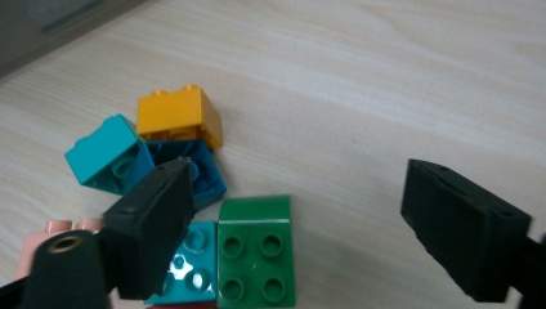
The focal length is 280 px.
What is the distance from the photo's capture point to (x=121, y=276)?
6.2 centimetres

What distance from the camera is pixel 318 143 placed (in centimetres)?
14.8

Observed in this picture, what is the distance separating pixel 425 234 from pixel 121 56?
196 millimetres

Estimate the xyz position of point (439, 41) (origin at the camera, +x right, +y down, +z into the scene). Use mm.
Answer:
(95, -64, 158)

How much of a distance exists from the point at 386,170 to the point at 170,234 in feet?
0.35

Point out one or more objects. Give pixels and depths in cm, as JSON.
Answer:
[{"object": "green brick", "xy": [256, 251], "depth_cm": 11.6}]

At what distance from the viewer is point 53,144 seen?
16.7cm

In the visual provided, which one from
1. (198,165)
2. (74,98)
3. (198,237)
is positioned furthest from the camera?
(74,98)

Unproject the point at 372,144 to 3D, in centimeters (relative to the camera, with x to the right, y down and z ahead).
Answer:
(5.2, -0.5, 14.4)

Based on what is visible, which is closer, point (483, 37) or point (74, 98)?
point (483, 37)

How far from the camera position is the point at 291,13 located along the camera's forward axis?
177 millimetres

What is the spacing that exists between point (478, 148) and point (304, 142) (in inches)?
3.38

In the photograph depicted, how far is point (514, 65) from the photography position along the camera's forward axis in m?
0.15

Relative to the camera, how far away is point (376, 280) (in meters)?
0.12

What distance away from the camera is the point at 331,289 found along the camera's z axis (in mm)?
126

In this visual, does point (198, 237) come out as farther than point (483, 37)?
No

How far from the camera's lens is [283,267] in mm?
114

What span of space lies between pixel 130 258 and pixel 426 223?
78 mm
